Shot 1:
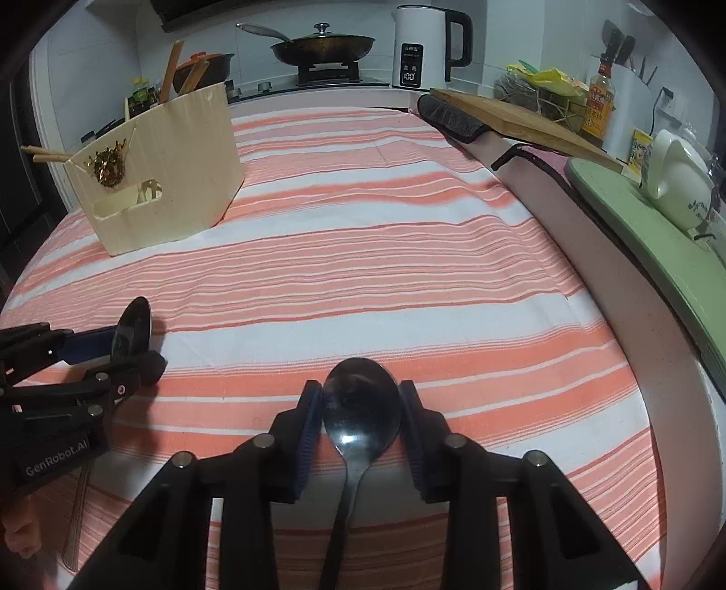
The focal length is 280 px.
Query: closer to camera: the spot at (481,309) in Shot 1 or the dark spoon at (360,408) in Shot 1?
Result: dark spoon at (360,408) in Shot 1
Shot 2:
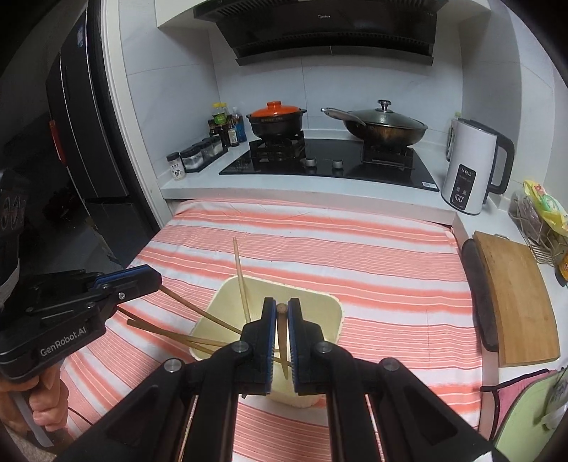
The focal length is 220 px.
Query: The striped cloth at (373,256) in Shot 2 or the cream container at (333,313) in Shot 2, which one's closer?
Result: cream container
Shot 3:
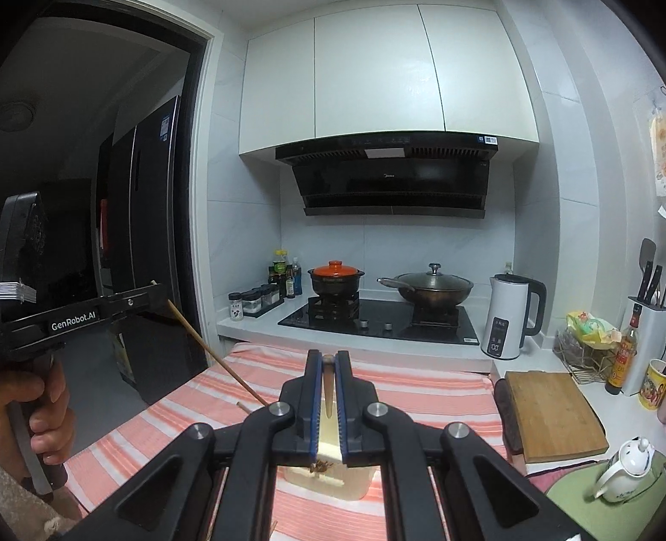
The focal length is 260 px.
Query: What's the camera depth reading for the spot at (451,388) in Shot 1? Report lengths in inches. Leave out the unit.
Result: 4.9
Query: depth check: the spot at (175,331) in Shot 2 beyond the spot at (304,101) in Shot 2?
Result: Nope.
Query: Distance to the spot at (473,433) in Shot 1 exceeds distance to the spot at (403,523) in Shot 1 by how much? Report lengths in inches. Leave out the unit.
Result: 0.9
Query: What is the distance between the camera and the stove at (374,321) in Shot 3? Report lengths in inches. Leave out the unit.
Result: 40.2
